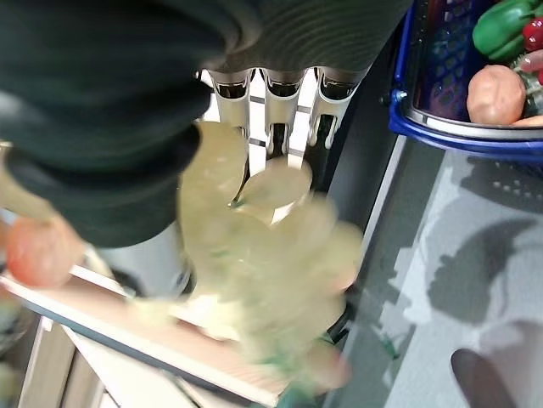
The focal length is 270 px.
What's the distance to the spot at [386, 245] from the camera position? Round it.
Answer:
72 centimeters
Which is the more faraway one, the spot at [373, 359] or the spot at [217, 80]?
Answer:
The spot at [373, 359]
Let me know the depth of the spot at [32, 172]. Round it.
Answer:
5 centimeters
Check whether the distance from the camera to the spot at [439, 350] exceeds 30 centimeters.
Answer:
Yes
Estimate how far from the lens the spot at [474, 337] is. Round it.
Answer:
55 centimeters
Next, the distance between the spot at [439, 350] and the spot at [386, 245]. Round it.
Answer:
26 centimeters
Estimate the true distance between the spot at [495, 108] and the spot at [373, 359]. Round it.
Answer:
61 centimeters
